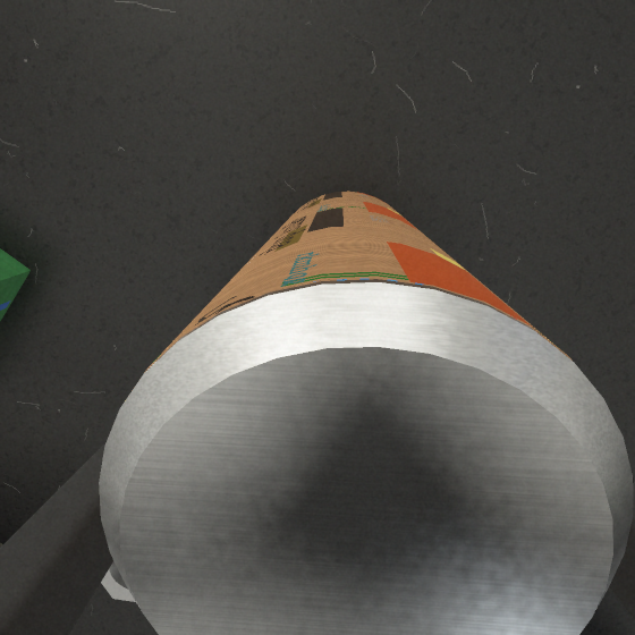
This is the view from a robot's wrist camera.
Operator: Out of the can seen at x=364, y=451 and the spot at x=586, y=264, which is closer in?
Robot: The can seen at x=364, y=451
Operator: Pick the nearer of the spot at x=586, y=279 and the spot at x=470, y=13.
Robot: The spot at x=470, y=13
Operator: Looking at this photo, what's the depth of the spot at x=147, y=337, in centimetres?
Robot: 18.1 cm
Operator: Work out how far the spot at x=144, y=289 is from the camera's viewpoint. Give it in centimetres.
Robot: 17.5 cm
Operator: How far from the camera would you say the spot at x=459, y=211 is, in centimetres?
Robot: 15.9 cm
